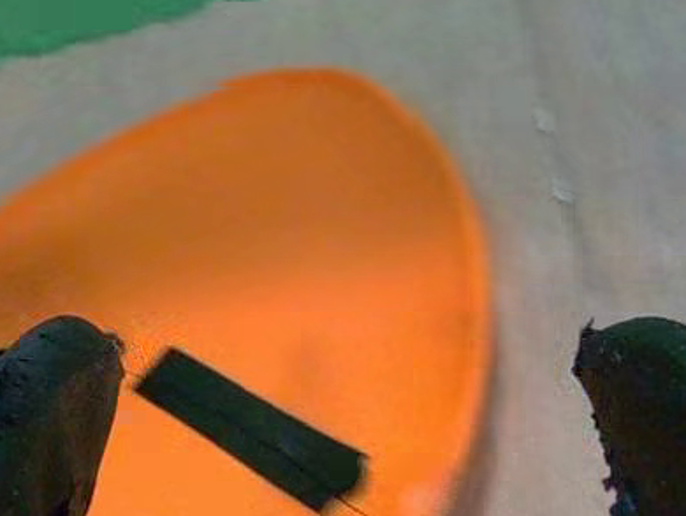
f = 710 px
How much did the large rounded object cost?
I can't tell its price from the photo.
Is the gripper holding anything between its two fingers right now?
It doesn't appear to be gripping anything, as its fingers are spread wide apart.
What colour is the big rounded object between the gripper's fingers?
Bright orange
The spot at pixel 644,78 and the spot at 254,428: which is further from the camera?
spot at pixel 644,78
